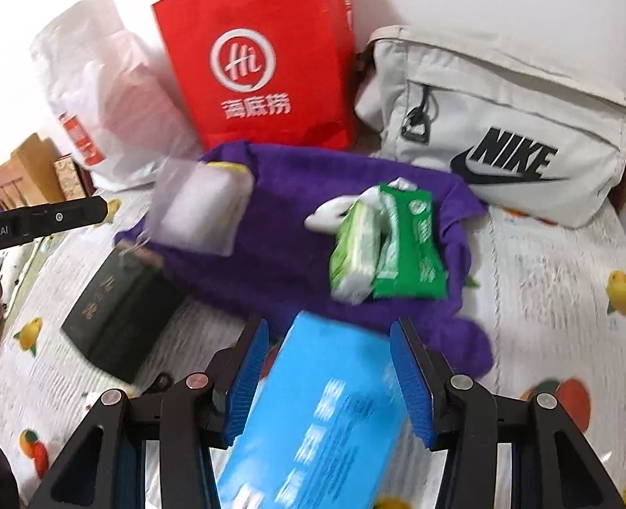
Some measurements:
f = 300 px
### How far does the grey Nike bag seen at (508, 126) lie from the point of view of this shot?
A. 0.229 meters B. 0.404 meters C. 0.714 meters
A

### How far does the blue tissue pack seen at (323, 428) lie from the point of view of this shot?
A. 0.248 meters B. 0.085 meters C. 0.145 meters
C

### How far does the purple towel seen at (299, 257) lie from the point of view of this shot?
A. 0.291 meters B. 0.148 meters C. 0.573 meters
A

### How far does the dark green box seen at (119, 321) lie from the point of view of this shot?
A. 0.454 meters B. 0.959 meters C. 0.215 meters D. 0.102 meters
C

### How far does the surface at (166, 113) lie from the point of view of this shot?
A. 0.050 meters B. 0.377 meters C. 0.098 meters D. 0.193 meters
B

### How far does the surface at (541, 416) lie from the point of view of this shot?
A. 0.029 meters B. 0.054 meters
B

